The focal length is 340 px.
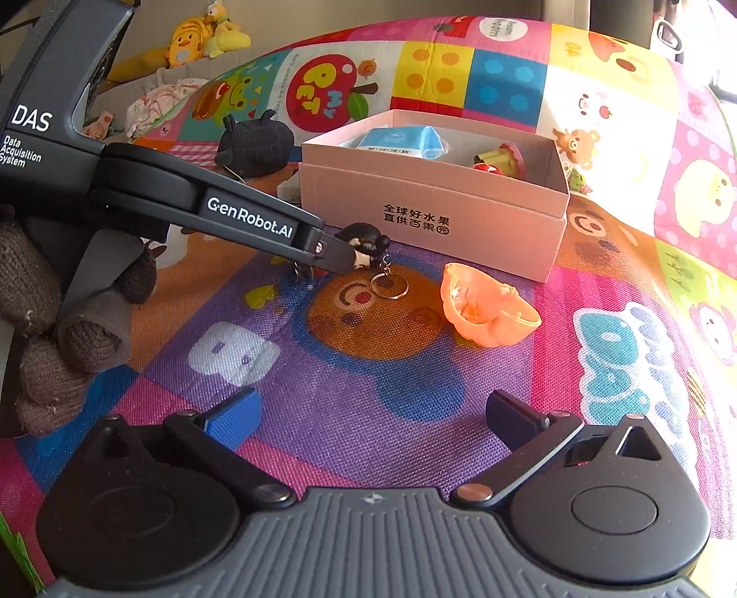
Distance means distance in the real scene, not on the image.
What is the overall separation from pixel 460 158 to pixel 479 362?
288 mm

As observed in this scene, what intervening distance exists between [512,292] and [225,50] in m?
1.46

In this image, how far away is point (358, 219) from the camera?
256 mm

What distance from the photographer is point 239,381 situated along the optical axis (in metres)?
0.16

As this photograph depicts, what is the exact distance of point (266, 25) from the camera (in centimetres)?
100.1

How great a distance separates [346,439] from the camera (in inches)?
5.57

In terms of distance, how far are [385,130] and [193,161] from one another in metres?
0.35

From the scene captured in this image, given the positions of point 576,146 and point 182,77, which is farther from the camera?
point 182,77

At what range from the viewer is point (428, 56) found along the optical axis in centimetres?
37.0

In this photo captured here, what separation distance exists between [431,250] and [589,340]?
0.420 ft

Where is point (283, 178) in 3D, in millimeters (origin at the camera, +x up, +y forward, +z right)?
(151, 365, -102)

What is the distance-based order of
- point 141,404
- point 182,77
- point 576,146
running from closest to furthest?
point 141,404
point 576,146
point 182,77

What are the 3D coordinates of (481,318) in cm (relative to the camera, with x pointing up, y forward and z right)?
(-0.4, 16.8, 5.5)

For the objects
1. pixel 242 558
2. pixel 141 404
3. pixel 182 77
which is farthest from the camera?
pixel 182 77

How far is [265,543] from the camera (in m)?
0.04

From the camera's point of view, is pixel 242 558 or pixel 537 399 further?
pixel 537 399

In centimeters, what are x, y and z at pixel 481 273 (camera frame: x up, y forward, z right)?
(1.9, 17.5, 5.7)

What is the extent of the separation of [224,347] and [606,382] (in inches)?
8.42

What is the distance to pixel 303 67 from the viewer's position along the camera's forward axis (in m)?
0.43

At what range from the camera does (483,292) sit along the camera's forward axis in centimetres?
17.1

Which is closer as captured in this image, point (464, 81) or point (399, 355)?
point (399, 355)

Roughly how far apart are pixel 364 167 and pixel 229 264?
12.1 centimetres

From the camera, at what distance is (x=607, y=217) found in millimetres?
328
